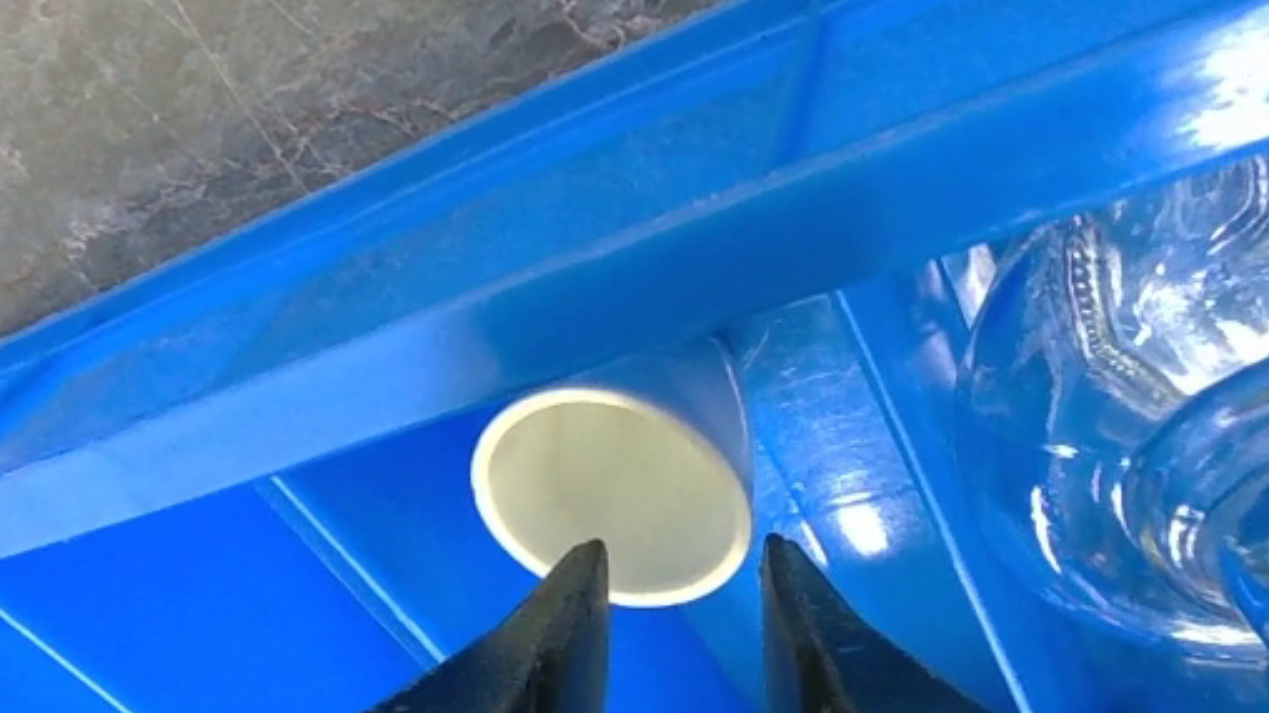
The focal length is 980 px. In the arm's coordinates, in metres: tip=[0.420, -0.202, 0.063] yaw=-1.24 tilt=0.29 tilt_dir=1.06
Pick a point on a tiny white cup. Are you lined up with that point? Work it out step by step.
Tiny white cup: at (626, 456)
Spot straight below the gripper: (692, 524)
Gap right in the image ≈ -0.011 m
Gap up in the image ≈ 0.007 m
Image right, in the arm's axes = (cos(yaw), sin(yaw)) = (cos(-1.24), sin(-1.24)) = (0.325, -0.946)
Image up, in the arm's axes = (-sin(yaw), cos(yaw)) = (0.946, 0.325)
Move = gap right × image right + gap up × image up = -0.011 × (0.325, -0.946) + 0.007 × (0.946, 0.325) = (0.003, 0.013) m
Target = tip + move = (0.420, -0.202) + (0.003, 0.013) = (0.423, -0.189) m
Length of the move = √(0.003² + 0.013²) = 0.013 m
Lined up (within 0.02 m)? 0.013 < 0.02, so yes
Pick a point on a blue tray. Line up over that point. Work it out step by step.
Blue tray: at (216, 444)
Spot straight below the gripper: (692, 524)
Gap right in the image ≈ -0.038 m
Gap up in the image ≈ 0.047 m
Image right, in the arm's axes = (cos(yaw), sin(yaw)) = (cos(-1.24), sin(-1.24)) = (0.325, -0.946)
Image up, in the arm's axes = (-sin(yaw), cos(yaw)) = (0.946, 0.325)
Move = gap right × image right + gap up × image up = -0.038 × (0.325, -0.946) + 0.047 × (0.946, 0.325) = (0.032, 0.051) m
Target = tip + move = (0.420, -0.202) + (0.032, 0.051) = (0.452, -0.151) m
Length of the move = √(0.032² + 0.051²) = 0.060 m
Lined up before moving (within 0.02 m)? 0.060 ≥ 0.02, so no
